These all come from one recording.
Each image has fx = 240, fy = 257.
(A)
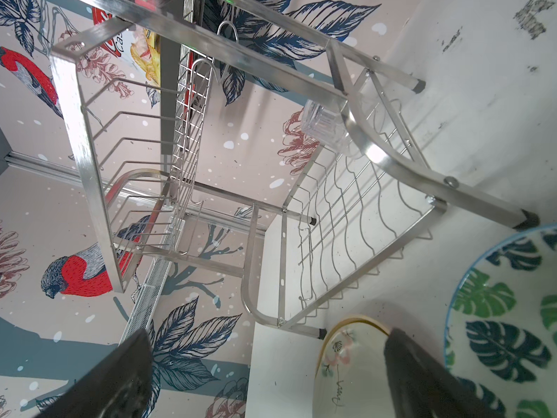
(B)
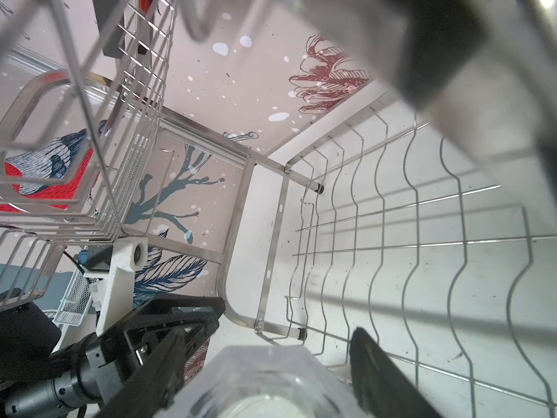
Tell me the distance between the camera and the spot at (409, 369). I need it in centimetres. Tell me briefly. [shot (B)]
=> Estimated at 22.7 cm.
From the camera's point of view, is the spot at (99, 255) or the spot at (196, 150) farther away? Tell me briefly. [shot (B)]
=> I think the spot at (196, 150).
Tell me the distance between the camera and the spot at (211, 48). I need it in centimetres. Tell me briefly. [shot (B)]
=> Estimated at 47.7 cm.
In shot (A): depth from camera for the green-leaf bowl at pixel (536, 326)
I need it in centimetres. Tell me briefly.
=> It's about 13.3 cm away.
